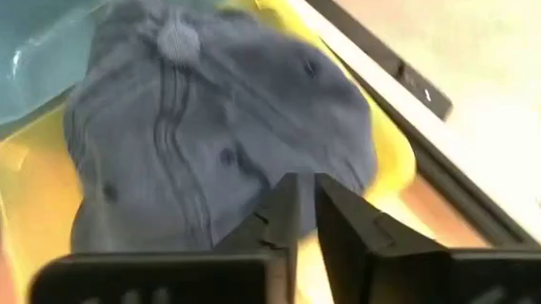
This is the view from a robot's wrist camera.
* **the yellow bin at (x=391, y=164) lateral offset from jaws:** right: 2 inches
